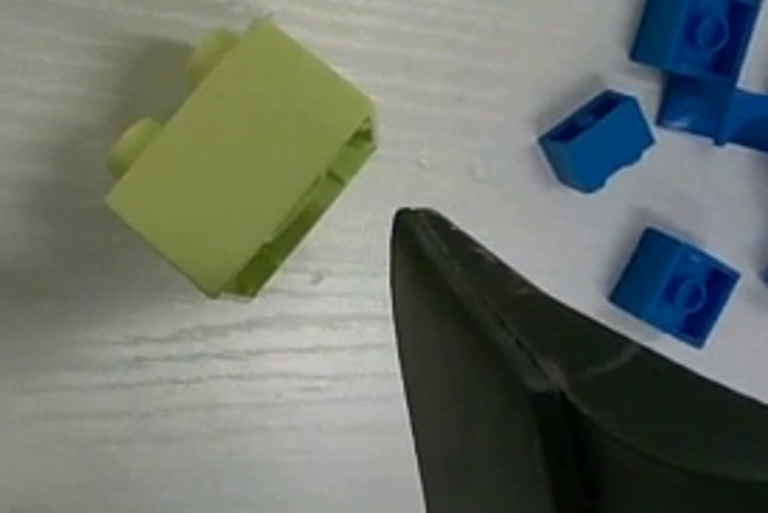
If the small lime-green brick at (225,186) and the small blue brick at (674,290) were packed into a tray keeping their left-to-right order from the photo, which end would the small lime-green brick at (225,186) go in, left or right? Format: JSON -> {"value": "left"}
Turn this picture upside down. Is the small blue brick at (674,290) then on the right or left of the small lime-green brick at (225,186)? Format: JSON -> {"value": "left"}
